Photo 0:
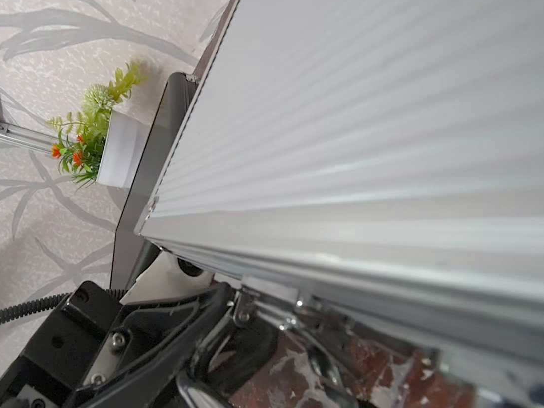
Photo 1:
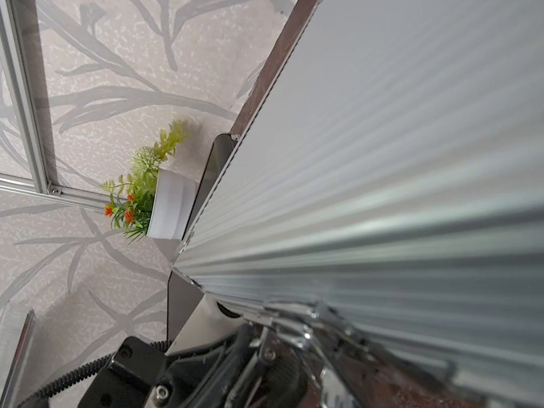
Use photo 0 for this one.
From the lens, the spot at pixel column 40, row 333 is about 13.2 centimeters away.
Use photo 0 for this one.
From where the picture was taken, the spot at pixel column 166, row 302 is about 14.5 centimeters away.
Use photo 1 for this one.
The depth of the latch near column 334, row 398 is 9.1 centimeters.
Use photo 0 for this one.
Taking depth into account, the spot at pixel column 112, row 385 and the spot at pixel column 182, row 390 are 3.2 centimeters apart.
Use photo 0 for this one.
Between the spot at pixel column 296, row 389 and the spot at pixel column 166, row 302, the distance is 9.7 centimeters.
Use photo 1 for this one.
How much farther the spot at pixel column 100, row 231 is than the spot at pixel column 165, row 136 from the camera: 20.5 centimeters.
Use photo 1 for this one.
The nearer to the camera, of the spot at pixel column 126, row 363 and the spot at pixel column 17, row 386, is the spot at pixel column 126, row 363.
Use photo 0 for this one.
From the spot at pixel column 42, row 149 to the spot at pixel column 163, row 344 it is 86.2 centimeters.
